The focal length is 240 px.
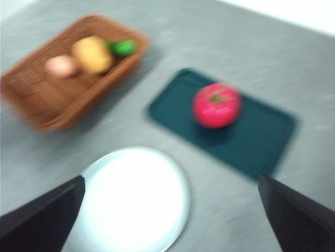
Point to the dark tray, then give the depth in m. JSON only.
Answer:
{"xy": [256, 142], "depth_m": 0.432}

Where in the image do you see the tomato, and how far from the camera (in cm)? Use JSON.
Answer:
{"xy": [217, 105], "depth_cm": 40.6}

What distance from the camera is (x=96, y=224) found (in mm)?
377

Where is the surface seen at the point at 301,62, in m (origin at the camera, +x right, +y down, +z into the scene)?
(0.291, -0.142, 0.533)

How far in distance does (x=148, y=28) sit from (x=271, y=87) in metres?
0.35

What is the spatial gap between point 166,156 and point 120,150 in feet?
0.28

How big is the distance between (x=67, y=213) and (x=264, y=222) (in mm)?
341

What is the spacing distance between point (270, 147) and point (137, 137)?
247mm

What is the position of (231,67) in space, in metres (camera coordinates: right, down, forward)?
(0.135, -0.131, 0.538)

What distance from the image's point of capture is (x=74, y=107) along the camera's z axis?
43.2 centimetres

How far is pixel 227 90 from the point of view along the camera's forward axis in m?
0.42

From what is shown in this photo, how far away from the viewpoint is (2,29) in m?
0.67

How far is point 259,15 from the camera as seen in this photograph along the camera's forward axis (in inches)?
24.74

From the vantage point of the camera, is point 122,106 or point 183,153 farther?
point 122,106

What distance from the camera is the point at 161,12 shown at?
662 millimetres

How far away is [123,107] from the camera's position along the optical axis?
499mm

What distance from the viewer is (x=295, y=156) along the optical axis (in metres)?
0.42

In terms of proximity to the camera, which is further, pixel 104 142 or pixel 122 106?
pixel 122 106
